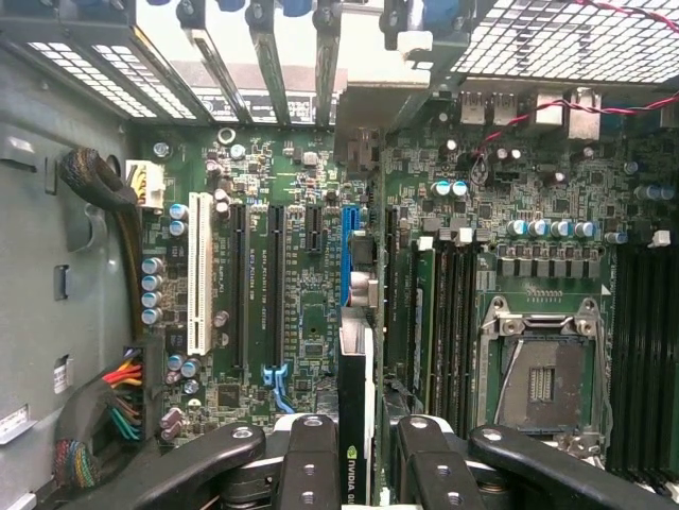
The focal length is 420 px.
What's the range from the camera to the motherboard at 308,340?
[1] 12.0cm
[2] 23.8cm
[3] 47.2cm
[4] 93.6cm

[2] 23.8cm

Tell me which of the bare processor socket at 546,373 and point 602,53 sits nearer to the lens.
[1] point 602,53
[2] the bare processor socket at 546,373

[1] point 602,53

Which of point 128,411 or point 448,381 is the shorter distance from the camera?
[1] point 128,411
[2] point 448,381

[1] point 128,411

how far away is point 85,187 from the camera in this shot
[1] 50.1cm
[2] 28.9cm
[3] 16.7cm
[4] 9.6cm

[3] 16.7cm

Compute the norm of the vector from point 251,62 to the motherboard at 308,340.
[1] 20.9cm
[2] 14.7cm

[2] 14.7cm

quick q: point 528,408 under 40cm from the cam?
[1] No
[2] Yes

[2] Yes

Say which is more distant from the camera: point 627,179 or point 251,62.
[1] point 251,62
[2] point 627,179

[2] point 627,179

